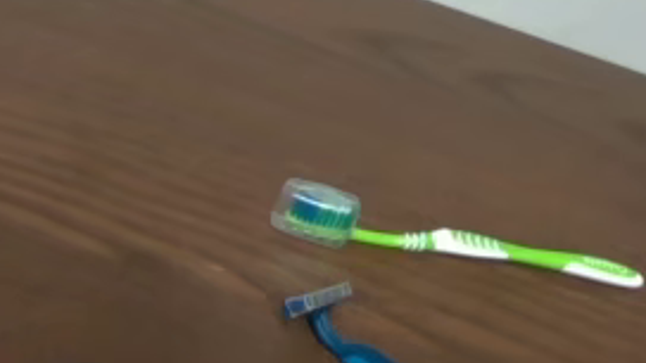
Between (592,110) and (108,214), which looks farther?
(592,110)

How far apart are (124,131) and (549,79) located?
11.89 inches

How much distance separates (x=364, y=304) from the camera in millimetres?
335

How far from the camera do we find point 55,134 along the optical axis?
1.239 feet

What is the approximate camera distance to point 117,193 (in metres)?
0.357

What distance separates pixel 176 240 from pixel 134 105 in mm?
98

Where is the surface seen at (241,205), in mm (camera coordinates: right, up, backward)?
(-35, -10, -367)

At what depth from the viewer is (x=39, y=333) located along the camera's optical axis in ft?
0.964

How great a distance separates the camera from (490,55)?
549 mm

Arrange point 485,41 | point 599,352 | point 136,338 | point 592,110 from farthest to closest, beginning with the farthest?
point 485,41, point 592,110, point 599,352, point 136,338

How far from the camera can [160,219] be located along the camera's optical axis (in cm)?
34.9

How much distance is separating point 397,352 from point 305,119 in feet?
0.522

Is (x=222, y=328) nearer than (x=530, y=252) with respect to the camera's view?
Yes

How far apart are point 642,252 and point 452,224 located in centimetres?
11.2

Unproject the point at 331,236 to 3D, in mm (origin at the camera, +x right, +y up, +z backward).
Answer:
(5, -24, -354)

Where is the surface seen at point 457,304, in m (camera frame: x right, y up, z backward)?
(0.061, -0.055, -0.346)

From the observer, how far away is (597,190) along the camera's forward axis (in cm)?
44.4

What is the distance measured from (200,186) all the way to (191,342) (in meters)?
0.090

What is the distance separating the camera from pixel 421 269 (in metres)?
0.359

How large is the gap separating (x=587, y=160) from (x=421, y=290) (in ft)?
0.597

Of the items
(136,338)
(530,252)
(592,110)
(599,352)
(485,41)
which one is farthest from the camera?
(485,41)

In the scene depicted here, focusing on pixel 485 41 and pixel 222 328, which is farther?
pixel 485 41

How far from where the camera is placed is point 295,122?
0.429m
